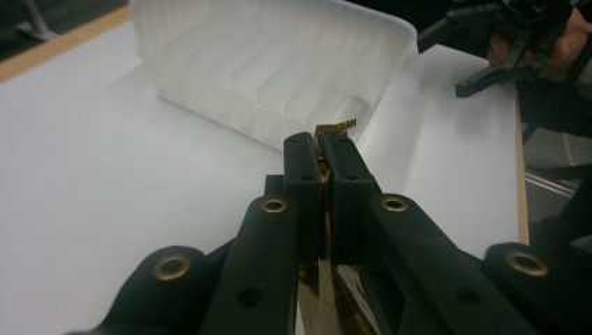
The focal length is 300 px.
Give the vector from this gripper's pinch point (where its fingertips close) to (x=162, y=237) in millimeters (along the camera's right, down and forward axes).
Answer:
(-108, 50, 110)

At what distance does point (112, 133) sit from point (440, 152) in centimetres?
32.4

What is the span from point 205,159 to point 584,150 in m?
1.828

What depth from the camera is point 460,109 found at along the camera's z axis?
0.369 meters

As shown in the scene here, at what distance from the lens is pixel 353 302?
9.0cm

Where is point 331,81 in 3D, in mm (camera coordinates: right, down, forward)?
(41, -99, 349)

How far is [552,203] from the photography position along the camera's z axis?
1.171m

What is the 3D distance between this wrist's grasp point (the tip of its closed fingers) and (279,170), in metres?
0.165

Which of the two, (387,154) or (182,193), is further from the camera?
(387,154)

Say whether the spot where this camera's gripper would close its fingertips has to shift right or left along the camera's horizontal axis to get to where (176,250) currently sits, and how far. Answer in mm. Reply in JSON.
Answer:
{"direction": "left", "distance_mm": 35}

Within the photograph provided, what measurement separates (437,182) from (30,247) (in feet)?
1.085

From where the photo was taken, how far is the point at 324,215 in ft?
0.293

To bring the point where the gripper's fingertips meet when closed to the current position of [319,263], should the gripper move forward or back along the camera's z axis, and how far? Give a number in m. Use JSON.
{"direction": "back", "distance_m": 0.019}

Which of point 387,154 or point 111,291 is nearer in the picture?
point 111,291

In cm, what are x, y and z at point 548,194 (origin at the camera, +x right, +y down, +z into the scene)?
(100.6, 10.8, 120.0)

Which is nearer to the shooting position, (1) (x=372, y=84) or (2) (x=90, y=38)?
(1) (x=372, y=84)

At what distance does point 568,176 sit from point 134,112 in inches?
64.79

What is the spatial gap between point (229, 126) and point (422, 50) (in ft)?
0.848

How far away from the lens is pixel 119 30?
39.7 centimetres

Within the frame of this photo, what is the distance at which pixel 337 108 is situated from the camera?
33.5 cm

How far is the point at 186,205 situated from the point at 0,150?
6.67 inches

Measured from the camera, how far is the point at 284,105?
0.327m

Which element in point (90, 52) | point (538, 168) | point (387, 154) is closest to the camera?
point (387, 154)

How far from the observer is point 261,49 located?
1.193ft

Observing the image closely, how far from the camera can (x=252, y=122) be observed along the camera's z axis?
0.267 m

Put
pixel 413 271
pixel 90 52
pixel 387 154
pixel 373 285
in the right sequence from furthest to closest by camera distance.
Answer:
pixel 90 52, pixel 387 154, pixel 373 285, pixel 413 271

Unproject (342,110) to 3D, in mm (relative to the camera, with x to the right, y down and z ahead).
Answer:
(51, -62, 333)
